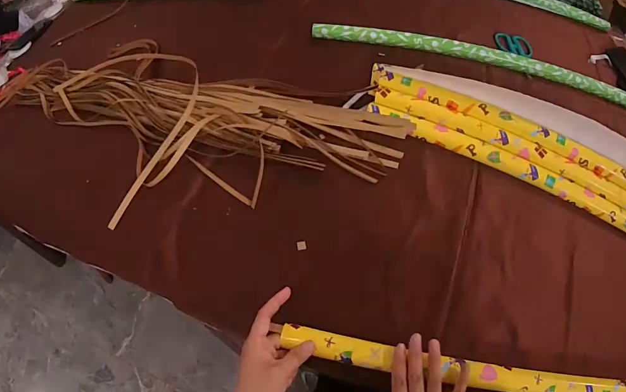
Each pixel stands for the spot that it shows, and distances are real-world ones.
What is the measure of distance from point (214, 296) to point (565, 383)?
47.2 centimetres

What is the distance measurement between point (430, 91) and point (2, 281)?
70.77 inches

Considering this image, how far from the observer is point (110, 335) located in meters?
1.182

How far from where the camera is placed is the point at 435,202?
1.727 ft

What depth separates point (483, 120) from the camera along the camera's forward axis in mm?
542

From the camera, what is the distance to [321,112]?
60.8 centimetres

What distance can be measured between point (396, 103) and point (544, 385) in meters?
0.440

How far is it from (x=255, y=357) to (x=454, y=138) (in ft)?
1.355

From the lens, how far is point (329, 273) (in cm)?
48.1

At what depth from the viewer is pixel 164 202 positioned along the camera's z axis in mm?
550

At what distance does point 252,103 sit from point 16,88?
0.676m

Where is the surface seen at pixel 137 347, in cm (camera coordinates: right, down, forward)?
(-58.7, 51.9, 116.1)

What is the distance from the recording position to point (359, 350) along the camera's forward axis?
403mm

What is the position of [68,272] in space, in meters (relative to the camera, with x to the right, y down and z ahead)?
(-0.979, 0.302, 1.327)

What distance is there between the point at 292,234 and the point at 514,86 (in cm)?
52.4

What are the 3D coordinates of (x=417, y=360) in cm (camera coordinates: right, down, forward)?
(11.9, 17.2, 38.2)

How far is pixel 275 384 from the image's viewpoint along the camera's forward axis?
14.57 inches

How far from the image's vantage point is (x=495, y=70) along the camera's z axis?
2.240 feet
